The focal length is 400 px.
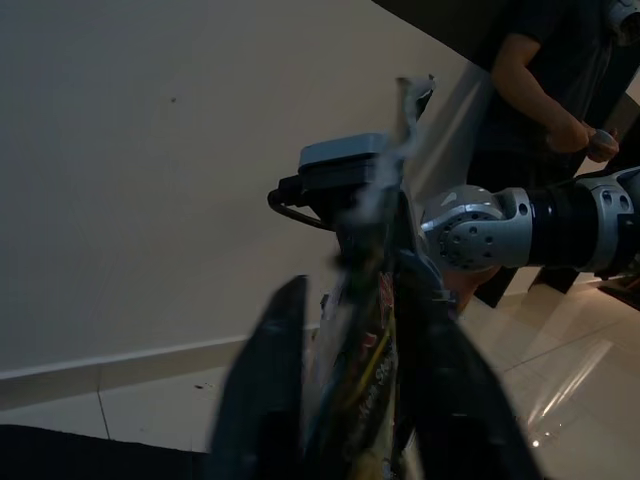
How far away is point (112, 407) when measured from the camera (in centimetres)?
92.4

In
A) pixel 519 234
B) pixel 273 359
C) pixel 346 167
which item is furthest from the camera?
pixel 519 234

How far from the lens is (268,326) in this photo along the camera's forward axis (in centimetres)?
7.6

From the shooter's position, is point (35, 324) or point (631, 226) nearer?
point (631, 226)

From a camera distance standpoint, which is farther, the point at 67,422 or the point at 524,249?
the point at 67,422

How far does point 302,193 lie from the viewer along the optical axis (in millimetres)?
215

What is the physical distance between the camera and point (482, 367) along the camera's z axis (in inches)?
2.76

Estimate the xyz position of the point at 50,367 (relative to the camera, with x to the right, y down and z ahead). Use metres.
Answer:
(-0.606, 0.286, 0.877)

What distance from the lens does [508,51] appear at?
1041mm

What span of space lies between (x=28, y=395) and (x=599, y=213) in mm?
1099

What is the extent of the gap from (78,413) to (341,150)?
0.998 m

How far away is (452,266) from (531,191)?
0.083m

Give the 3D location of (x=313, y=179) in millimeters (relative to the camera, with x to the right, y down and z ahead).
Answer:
(-4, -32, 211)

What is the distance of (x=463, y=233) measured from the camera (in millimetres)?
292

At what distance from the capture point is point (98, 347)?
35.75 inches

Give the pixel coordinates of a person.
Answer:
[544, 99]

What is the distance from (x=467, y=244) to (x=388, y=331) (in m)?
0.231

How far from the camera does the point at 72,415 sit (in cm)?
89.1
